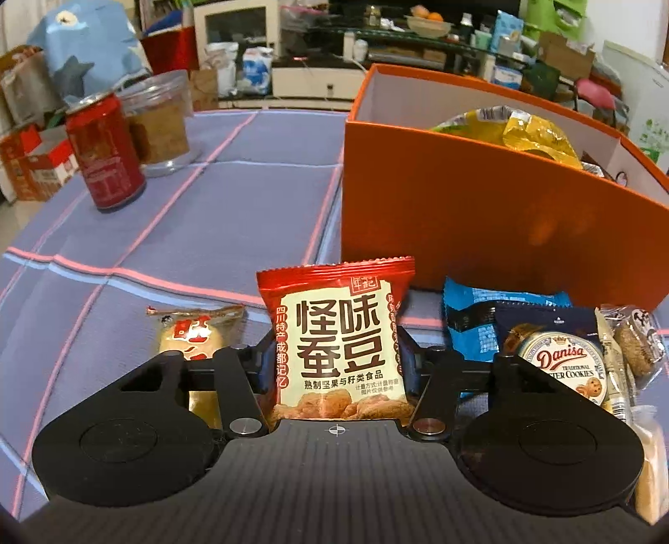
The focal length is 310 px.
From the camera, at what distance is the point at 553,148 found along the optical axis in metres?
0.172

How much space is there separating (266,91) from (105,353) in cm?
151.3

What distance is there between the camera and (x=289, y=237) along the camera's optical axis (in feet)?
0.742

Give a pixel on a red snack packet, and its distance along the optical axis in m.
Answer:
(338, 343), 0.126 m

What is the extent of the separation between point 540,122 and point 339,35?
4.732ft

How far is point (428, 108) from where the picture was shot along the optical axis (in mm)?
259

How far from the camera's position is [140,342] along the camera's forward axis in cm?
15.8

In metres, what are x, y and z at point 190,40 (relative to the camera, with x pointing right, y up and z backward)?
(-0.803, 1.178, -1.202)

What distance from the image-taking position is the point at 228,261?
207mm

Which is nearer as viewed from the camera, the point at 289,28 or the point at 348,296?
the point at 348,296

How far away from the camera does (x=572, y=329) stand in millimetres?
129

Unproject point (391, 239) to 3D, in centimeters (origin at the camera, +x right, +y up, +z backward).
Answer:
(2.7, 1.3, -16.8)

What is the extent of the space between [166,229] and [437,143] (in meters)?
0.218

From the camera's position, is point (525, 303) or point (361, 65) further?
point (361, 65)

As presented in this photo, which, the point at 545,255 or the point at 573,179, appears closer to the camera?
the point at 573,179

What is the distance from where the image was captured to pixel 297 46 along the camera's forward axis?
1317 millimetres

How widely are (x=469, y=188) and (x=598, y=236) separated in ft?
0.299

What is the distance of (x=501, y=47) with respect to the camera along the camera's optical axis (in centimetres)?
106.3
